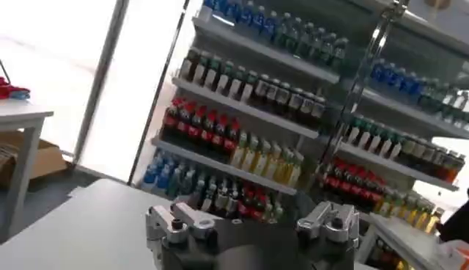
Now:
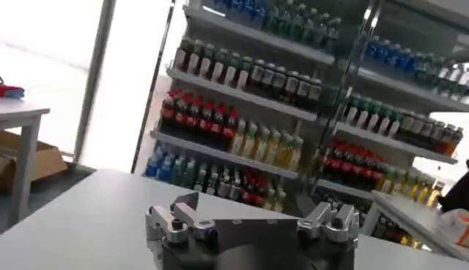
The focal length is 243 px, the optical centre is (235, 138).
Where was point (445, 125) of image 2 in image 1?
[447, 151]
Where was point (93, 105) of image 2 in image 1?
[97, 107]
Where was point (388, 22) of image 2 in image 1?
[394, 46]
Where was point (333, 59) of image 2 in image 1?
[338, 78]
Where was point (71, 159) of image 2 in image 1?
[71, 159]
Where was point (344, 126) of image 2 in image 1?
[346, 146]
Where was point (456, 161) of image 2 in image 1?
[457, 188]
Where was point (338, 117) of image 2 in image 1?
[340, 136]
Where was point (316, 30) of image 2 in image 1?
[322, 49]
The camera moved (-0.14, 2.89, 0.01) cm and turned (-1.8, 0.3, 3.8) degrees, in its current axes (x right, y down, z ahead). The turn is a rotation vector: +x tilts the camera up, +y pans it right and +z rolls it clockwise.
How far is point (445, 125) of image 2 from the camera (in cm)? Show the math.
Same point in image 1: (447, 151)
Lens distortion: small
With the camera's turn undone = (447, 151) rotated by (1.8, -0.3, -3.8) degrees = (445, 129)
Parallax in y = 129 − 125 = 4 px, too small to triangulate
Estimated depth ≈ 152.4 cm
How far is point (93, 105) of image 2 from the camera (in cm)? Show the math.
Same point in image 1: (97, 107)
Lens distortion: small
With the camera's turn undone = (97, 107) rotated by (1.8, -0.3, -3.8) degrees = (93, 108)
Parallax in y = 108 − 105 = 3 px, too small to triangulate
Estimated depth ≈ 194.0 cm
